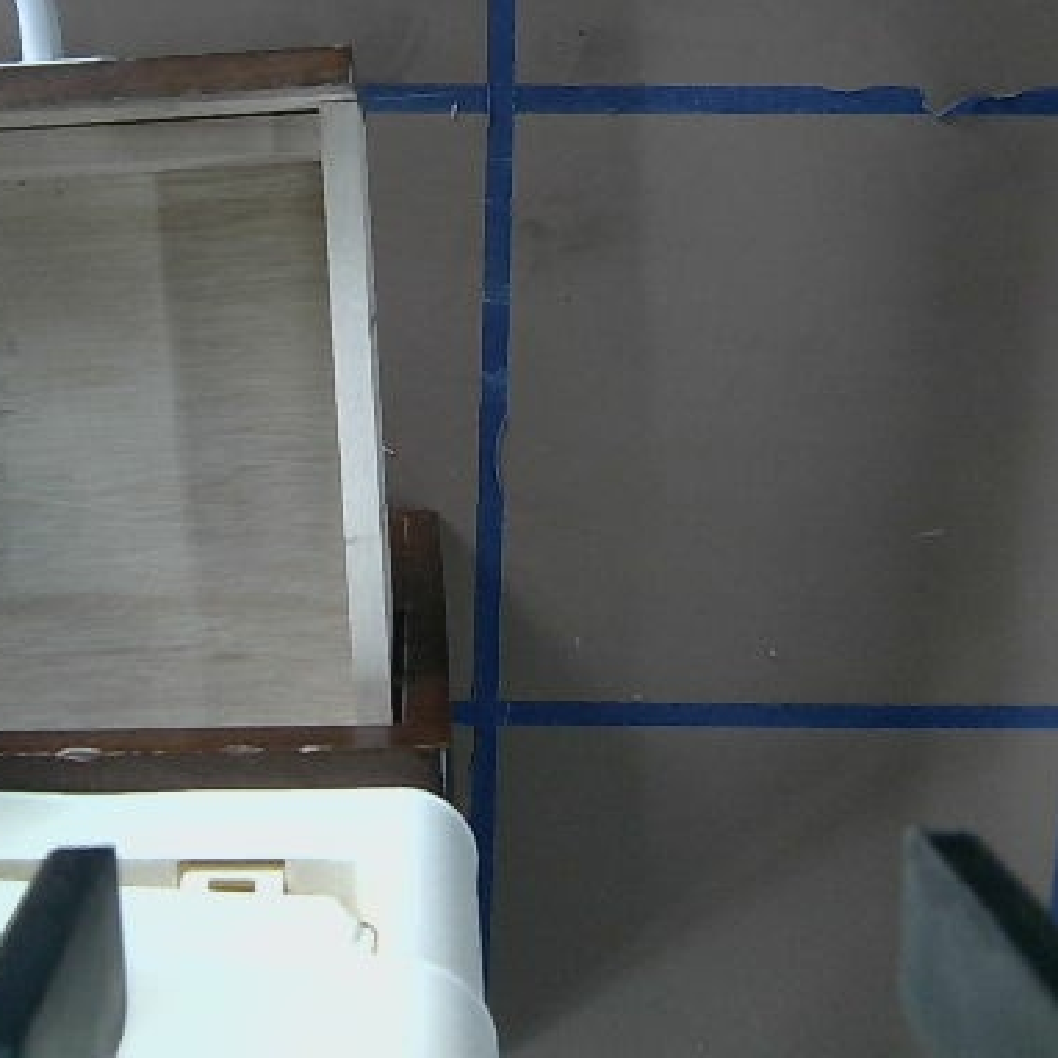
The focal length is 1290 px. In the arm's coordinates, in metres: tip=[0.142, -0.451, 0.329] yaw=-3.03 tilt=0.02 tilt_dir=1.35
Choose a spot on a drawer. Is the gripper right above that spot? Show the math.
Drawer: pixel (347, 397)
Spot straight below the gripper: (453, 442)
Gap right in the image ≈ -0.029 m
Gap up in the image ≈ 0.038 m
Image right, in the arm's axes = (cos(yaw), sin(yaw)) = (cos(-3.03), sin(-3.03)) = (-0.994, -0.111)
Image up, in the arm's axes = (-sin(yaw), cos(yaw)) = (0.111, -0.994)
Move = gap right × image right + gap up × image up = -0.029 × (-0.994, -0.111) + 0.038 × (0.111, -0.994) = (0.033, -0.035) m
Target = tip + move = (0.142, -0.451) + (0.033, -0.035) = (0.175, -0.486) m
Distance to move = √(0.033² + (-0.035)²) = 0.048 m
Lined up (within 0.02 m)? 0.048 ≥ 0.02, so no
